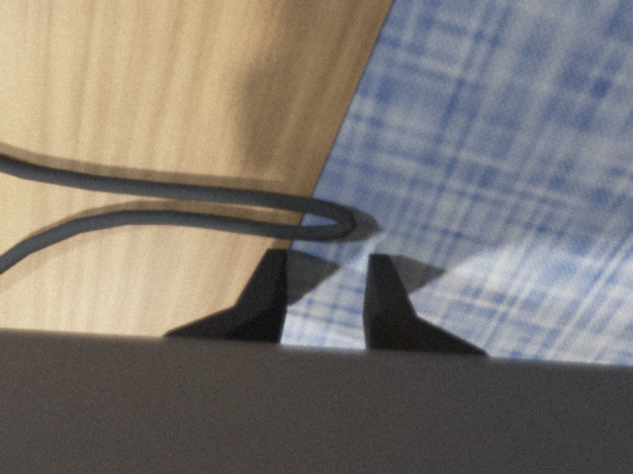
Input: Depth to the spot at (606,134), please. Reply in plain English.
Output: Close to 3 inches.
Input: need distance the spot at (606,134) to the spot at (552,236)
Reply in plain English.
Output: I get 1 inch.
Input: camera to the spot at (547,175) distance pls
Reply in plain English.
Output: 3 inches.
Input: Quick one: depth of the spot at (552,236)? Reply in plain English.
Output: Maybe 3 inches.
Input: Report the depth value at the spot at (408,253). Reply in plain English.
Output: Around 3 inches.
